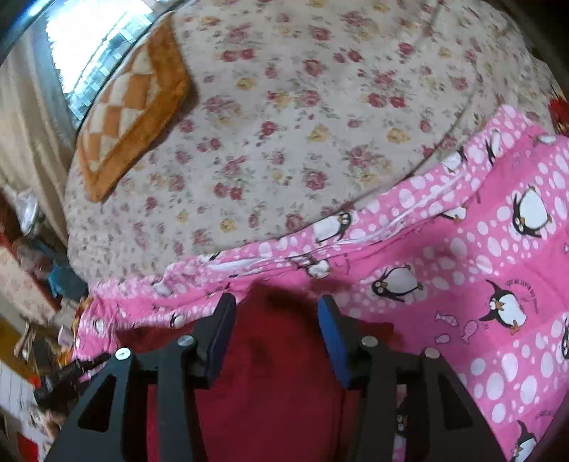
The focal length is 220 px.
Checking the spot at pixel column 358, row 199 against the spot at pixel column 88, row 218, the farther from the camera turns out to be the spot at pixel column 88, row 218.
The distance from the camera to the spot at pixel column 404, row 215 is 21.2 cm.
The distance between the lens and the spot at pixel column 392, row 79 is 19.4 cm.
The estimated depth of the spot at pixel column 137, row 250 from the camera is 42.5 cm.
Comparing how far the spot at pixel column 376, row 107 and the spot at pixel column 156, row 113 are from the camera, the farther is the spot at pixel column 156, row 113.
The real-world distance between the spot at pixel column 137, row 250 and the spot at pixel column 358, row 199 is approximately 45.6 cm.
